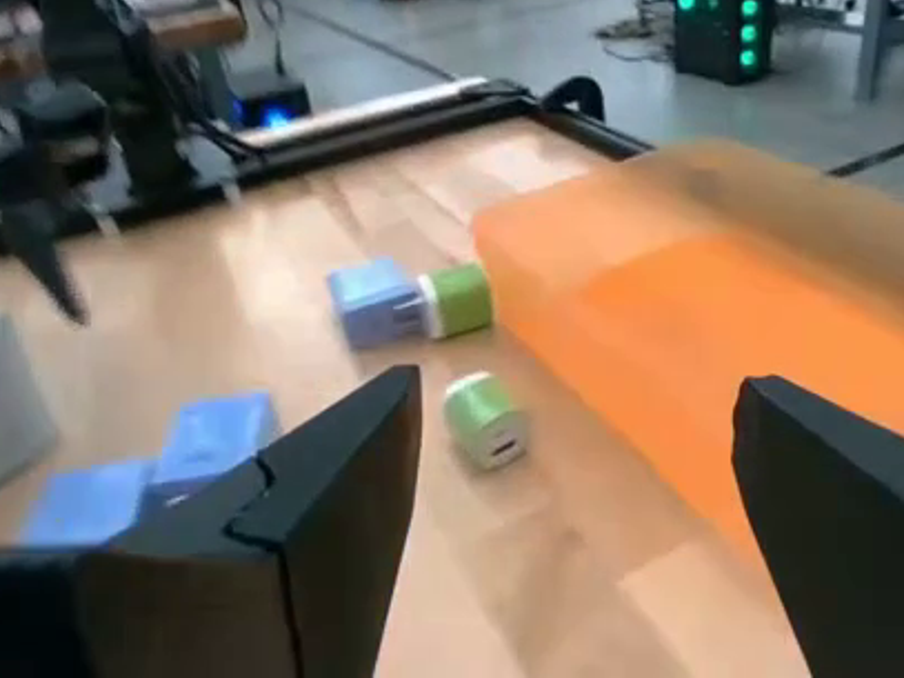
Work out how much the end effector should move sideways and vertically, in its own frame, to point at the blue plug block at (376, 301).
9.2 centimetres left, 10.8 centimetres down
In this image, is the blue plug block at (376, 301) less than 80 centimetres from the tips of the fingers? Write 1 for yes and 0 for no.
1
